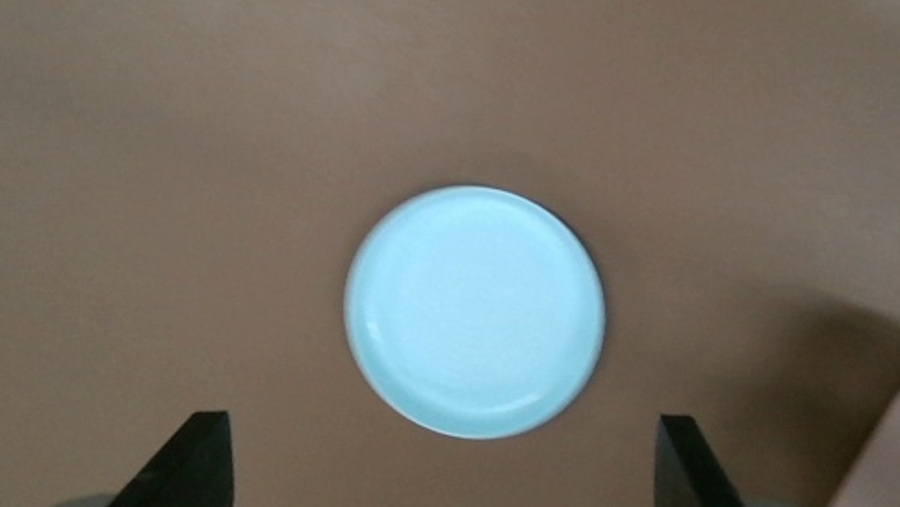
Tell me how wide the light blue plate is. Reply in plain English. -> Looks like 0.190 meters.
